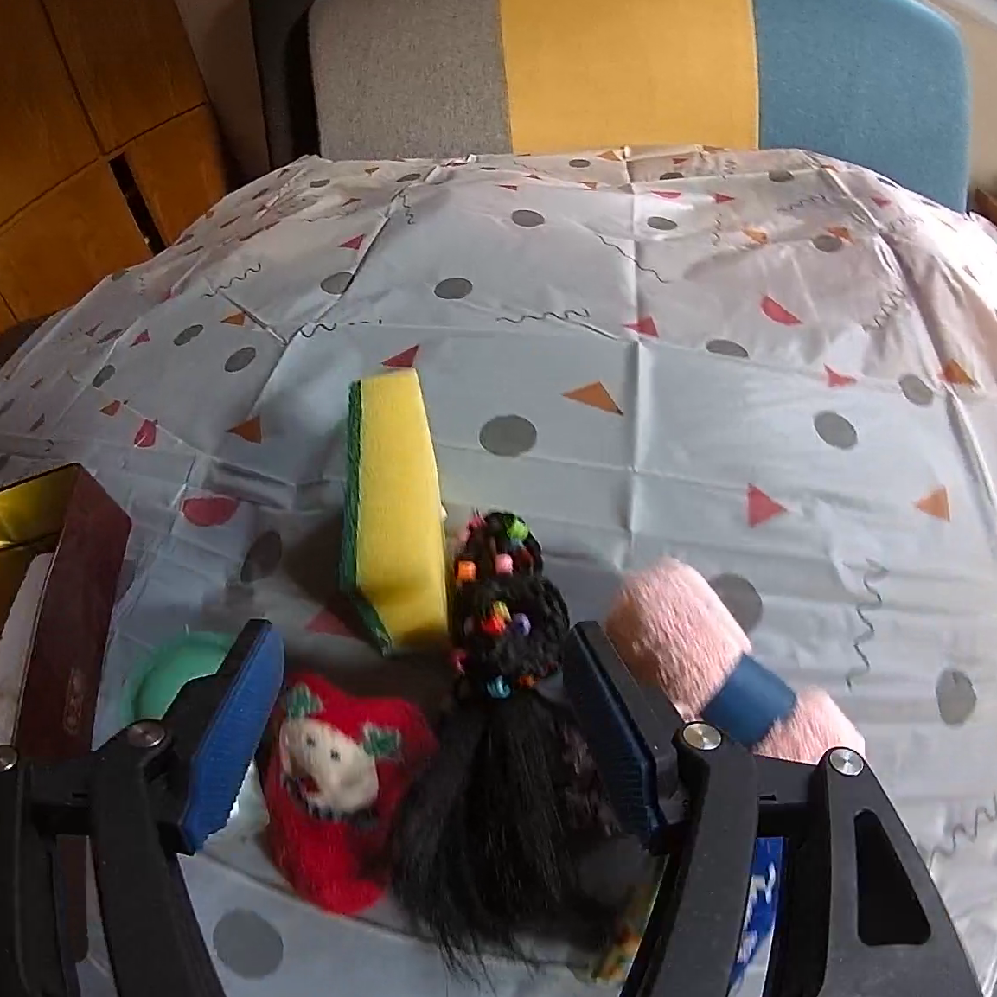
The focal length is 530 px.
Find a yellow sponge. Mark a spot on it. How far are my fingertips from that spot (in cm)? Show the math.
Where the fingertips would meet: pixel (424, 635), depth ≈ 12.9 cm
Yellow sponge: pixel (393, 572), depth ≈ 16.8 cm
Ahead = object depth - fingertip depth = 16.8 - 12.9 = 3.9 cm
Right of the fingertips ≈ -1.0 cm
Down from the fingertips ≈ -1.0 cm
Distance = √(ahead² + right² + down²) = √(3.9² + (-1.0)² + (-1.0)²) = 4.1 cm
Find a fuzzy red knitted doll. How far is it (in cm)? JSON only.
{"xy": [345, 756], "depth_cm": 15.7}
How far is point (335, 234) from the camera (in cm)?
48.8
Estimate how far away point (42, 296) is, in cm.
85.6
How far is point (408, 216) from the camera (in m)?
0.464
